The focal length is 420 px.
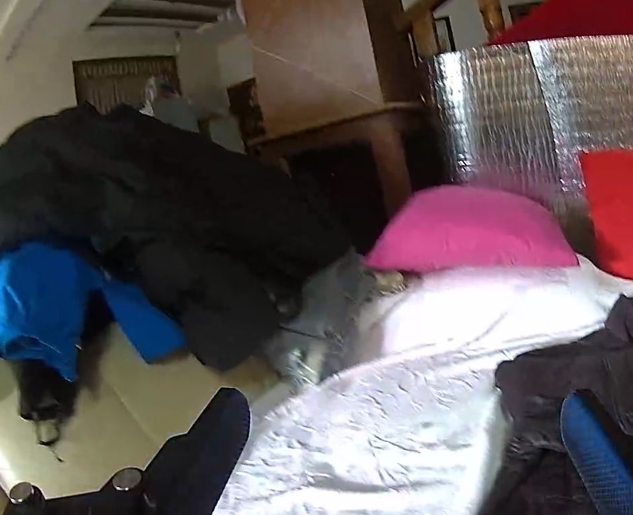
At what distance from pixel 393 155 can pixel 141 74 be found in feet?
14.16

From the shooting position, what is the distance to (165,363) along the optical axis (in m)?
0.61

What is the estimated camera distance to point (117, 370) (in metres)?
0.56

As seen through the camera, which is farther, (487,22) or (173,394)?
(487,22)

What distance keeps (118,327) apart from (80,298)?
0.10m

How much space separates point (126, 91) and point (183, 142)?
13.696 ft

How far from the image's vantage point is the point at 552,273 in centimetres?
69.1

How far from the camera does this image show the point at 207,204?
2.155 feet

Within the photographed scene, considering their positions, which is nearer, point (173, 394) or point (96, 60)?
point (173, 394)

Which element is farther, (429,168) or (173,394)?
(429,168)

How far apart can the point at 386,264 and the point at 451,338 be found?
19.3cm

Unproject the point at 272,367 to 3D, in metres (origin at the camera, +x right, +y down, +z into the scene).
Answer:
(-0.084, 0.199, 0.740)

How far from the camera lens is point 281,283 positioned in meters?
0.76

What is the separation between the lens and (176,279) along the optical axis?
59.9cm

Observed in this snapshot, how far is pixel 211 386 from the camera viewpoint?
64.3 centimetres

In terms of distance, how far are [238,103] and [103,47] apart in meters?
1.91

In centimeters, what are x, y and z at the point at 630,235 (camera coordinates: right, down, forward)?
(72.1, -6.1, 76.0)

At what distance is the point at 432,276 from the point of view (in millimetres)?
812

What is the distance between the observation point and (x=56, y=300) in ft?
1.58

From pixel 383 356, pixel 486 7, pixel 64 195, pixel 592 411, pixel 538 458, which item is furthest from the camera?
pixel 486 7

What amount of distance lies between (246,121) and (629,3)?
4573 mm

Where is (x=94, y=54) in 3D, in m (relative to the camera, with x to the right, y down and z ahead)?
(-2.515, -2.156, 3.639)

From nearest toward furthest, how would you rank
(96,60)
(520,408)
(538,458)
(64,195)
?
1. (538,458)
2. (520,408)
3. (64,195)
4. (96,60)
